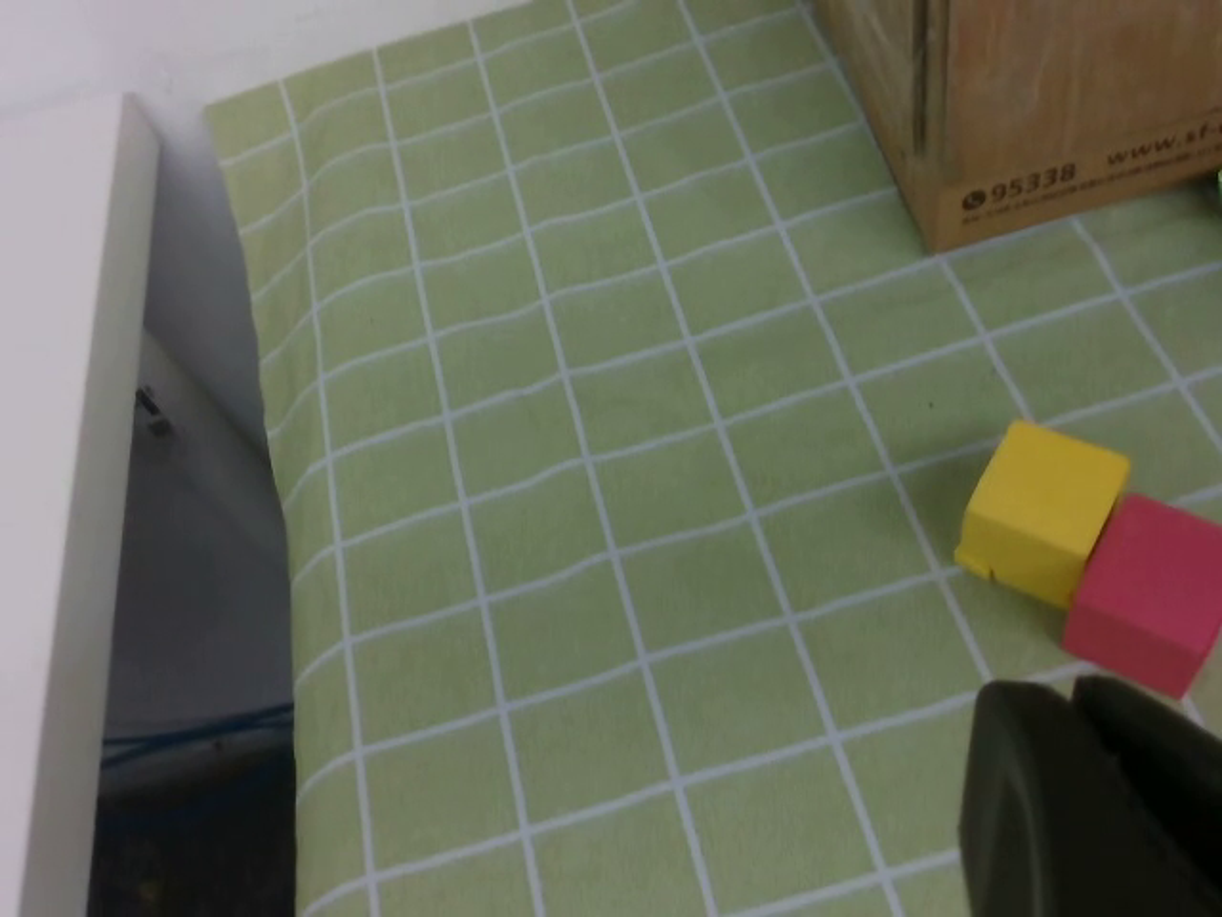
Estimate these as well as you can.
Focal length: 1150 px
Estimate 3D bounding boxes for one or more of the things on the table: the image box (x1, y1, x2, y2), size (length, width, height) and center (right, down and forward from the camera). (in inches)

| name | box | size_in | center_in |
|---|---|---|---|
| yellow block | [955, 420, 1130, 609] | [1.5, 1.4, 1.4] | [5.1, 0.7, 13.7] |

